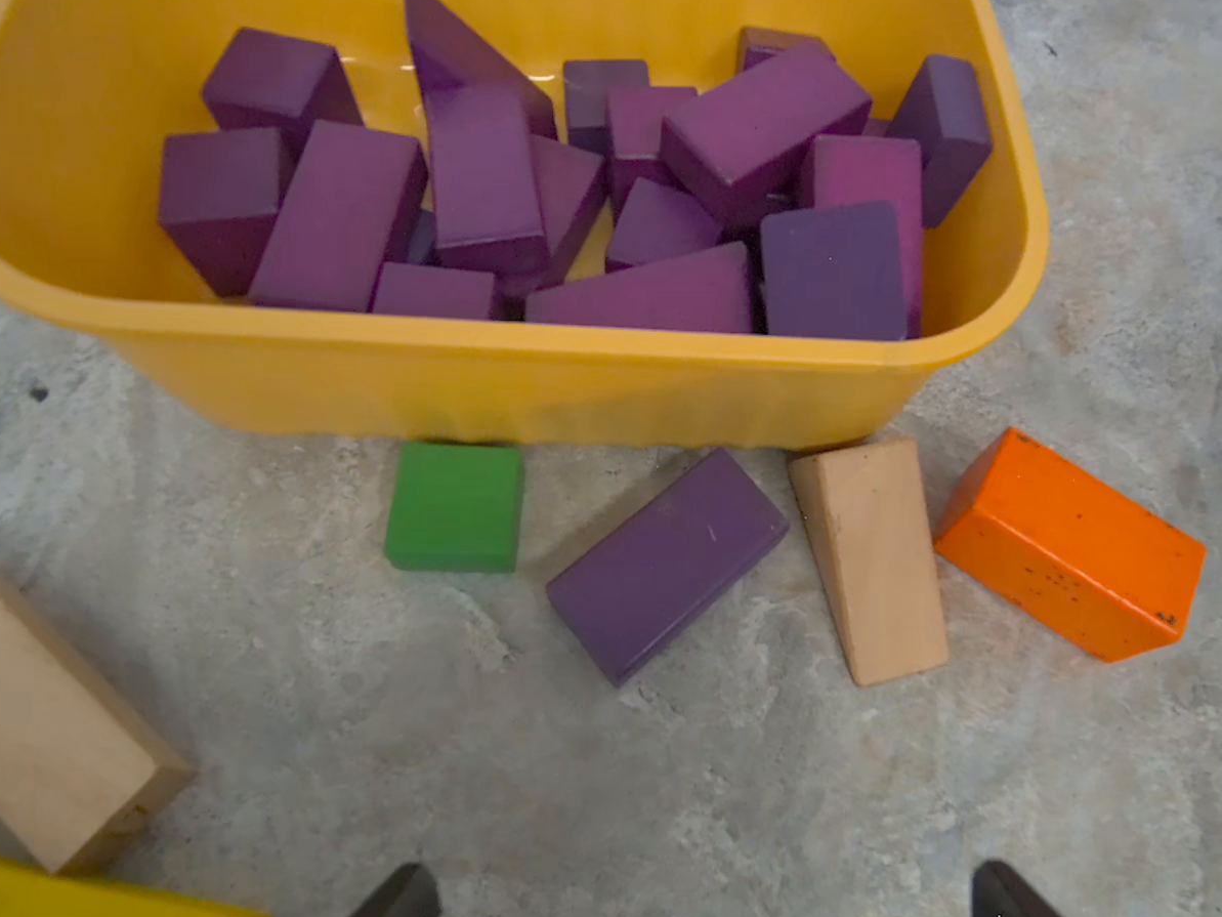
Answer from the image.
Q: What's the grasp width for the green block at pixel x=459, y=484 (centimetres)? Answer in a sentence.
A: A gripper closing on the green block at pixel x=459, y=484 needs an opening of about 3.2 cm.
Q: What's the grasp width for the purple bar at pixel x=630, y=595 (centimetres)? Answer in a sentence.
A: A gripper closing on the purple bar at pixel x=630, y=595 needs an opening of about 3.0 cm.
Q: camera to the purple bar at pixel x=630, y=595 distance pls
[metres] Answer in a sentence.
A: The purple bar at pixel x=630, y=595 lies at roughly 0.172 m from the camera.
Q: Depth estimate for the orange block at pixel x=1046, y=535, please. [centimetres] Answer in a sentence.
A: Relative to the camera, the orange block at pixel x=1046, y=535 sits at a depth of 17.6 cm.
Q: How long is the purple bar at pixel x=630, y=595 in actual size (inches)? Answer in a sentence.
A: A ruler laid along the purple bar at pixel x=630, y=595 would read about 2.3 in.
